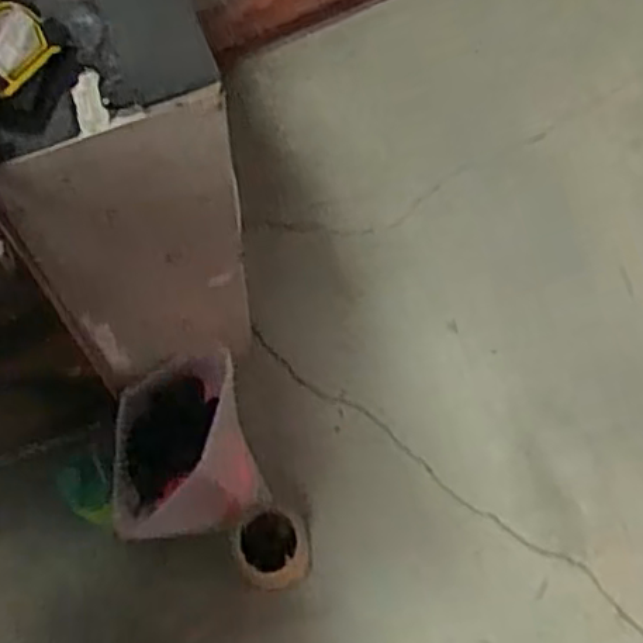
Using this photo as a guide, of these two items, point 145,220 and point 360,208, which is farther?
point 360,208

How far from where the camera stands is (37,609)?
1.21 metres

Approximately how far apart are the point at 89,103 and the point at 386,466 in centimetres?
79.6

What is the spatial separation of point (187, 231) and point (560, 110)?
0.95 meters

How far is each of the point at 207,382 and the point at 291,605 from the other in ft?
1.19

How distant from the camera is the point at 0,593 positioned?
120.3cm

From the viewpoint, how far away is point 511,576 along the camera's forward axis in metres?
1.23

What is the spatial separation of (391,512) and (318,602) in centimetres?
16.1

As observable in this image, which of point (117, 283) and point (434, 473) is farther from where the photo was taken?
point (434, 473)

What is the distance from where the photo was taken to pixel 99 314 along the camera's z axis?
0.83 meters

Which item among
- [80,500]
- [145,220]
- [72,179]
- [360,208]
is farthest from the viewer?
[360,208]

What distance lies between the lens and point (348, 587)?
1230 millimetres

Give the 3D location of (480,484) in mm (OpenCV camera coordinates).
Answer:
(221, 229, 1256)

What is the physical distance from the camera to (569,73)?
1505mm

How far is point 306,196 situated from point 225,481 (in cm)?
51.0

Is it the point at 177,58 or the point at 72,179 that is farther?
the point at 177,58

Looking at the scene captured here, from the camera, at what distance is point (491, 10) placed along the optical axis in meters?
1.53

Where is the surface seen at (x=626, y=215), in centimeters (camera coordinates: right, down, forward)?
(47.9, -16.8, 141.7)

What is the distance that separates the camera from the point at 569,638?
1.21 m

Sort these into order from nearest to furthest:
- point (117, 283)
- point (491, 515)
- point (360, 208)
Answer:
point (117, 283)
point (491, 515)
point (360, 208)

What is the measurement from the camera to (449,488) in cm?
124.9

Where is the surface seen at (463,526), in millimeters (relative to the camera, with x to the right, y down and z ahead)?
(196, 285, 1244)

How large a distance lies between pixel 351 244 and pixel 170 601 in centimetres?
60.6
